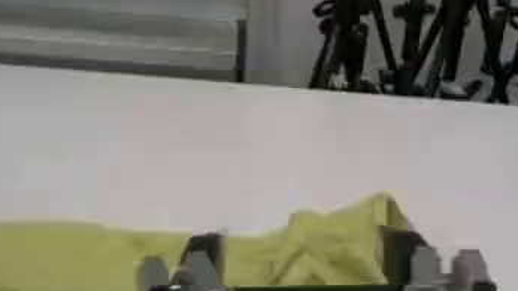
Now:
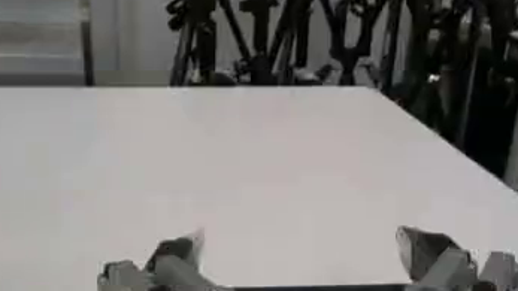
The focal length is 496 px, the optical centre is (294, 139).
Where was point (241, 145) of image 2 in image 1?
[422, 162]
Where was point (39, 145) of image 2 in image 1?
[211, 139]
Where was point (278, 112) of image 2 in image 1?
[455, 128]
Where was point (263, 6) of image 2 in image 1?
[416, 13]
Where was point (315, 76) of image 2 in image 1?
[463, 91]
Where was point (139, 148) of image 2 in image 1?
[312, 153]
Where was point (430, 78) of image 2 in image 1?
out of view
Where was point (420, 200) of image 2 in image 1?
out of view
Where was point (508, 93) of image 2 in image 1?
out of view
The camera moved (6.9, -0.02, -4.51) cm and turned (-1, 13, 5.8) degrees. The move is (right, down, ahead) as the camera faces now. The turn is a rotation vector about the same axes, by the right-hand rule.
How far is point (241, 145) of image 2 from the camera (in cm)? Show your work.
In image 1: (422, 162)
Lens distortion: small
Without the rotation = (422, 162) rotated by (1, -13, -5.8) degrees = (308, 146)
Disparity in x = 308 − 241 = 67 px
Pixels from centre = 308 − 294 = 14 px
Depth = (focal length × move right − pixels from centre × move ahead) / disparity = (496 × 6.9 − 14 × (-4.51)) / 67 = (3422.4 − (-63.14)) / 67 = 3485.54 / 67 = 52.0 cm
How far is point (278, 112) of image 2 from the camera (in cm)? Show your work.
In image 1: (455, 128)
Lens distortion: small
Without the rotation = (455, 128) rotated by (1, -13, -5.8) degrees = (335, 110)
Disparity in x = 335 − 278 = 57 px
Pixels from centre = 335 − 294 = 41 px
Depth = (focal length × move right − pixels from centre × move ahead) / disparity = (496 × 6.9 − 41 × (-4.51)) / 57 = (3422.4 − (-184.91)) / 57 = 3607.31 / 57 = 63.3 cm
